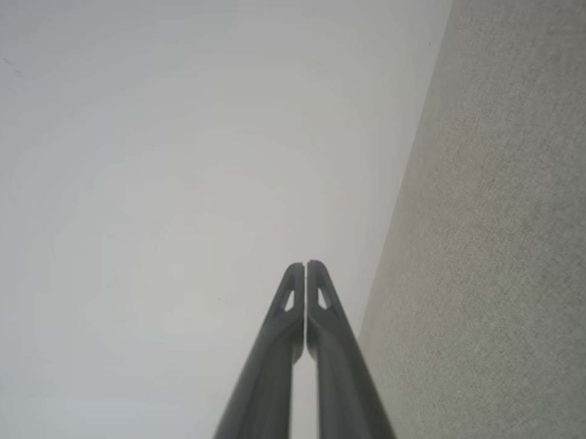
(1) Taking 100 cm as the threshold, is the point at 19,51 beyond it from the camera? Write 1 for yes and 0 for no.
Solution: 0
(2) what depth is the point at 428,55 at
I need it in cm. A rough figure will do.
Solution: About 50 cm.
(3) What distance separates the point at 162,19 from the camera, in cm? A rough figure will do.
Solution: About 46 cm.
(4) Tell me the distance between the camera and the point at 320,19. I need it in cm. A rough figure will do.
Solution: About 47 cm.
(5) Tell me how far it is between the point at 320,19 and the point at 169,52. I need it in cm. A rough figure will do.
Solution: About 24 cm.
